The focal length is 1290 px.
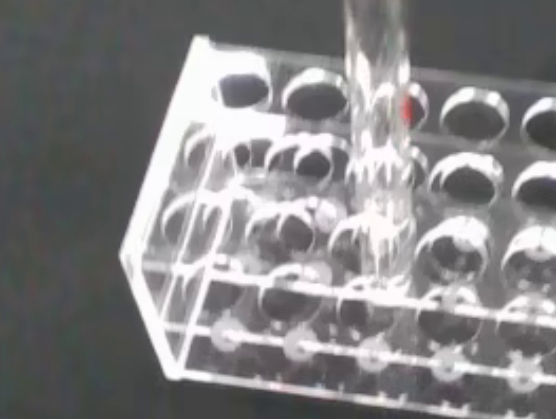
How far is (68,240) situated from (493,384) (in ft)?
0.502

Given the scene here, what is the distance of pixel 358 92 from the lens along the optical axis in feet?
1.112

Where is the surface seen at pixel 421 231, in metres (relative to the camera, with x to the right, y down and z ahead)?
(0.042, 0.007, 0.378)

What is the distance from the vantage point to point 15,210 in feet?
1.501

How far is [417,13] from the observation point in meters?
0.492

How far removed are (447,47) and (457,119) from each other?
0.095 meters

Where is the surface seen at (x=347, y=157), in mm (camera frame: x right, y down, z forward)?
(21, -16, 392)

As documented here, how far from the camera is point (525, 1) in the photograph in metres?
0.490

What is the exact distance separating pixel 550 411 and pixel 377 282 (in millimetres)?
71

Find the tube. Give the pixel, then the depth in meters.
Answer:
(381,102), 0.339 meters

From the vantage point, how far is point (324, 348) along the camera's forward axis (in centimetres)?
37.8

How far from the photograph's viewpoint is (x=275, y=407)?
40.6cm

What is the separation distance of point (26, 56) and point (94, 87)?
0.032 meters

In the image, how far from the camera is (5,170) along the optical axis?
0.468 meters

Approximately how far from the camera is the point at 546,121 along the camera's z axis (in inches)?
14.84

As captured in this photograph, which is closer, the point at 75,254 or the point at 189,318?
the point at 189,318

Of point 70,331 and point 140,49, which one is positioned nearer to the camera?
point 70,331
